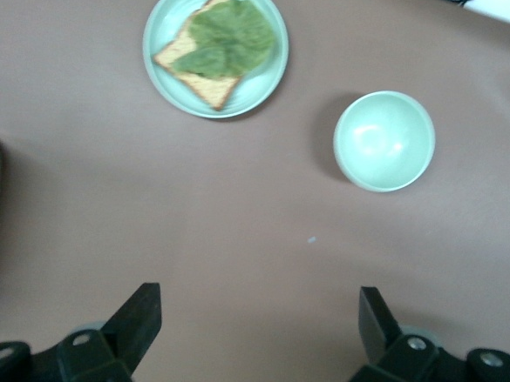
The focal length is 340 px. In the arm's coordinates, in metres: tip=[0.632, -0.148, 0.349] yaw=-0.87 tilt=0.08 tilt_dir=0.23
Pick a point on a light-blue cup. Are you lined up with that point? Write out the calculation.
Light-blue cup: pixel (384, 137)
Where the gripper would land: (267, 213)
Offset right in the image ~ 0.176 m
Offset up in the image ~ 0.109 m
Image right, in the arm's axes = (cos(yaw), sin(yaw)) = (cos(-0.87), sin(-0.87)) = (0.645, -0.764)
Image up, in the arm's axes = (-sin(yaw), cos(yaw)) = (0.764, 0.645)
Move = offset right * image right + offset up * image up = 0.176 * (0.645, -0.764) + 0.109 * (0.764, 0.645) = (0.197, -0.064) m
Target = tip + move = (0.632, -0.148) + (0.197, -0.064) = (0.829, -0.212) m
Distance to move = sqrt(0.197**2 + (-0.064)**2) = 0.207 m
Lined up (within 0.02 m)? 0.207 >= 0.02, so no
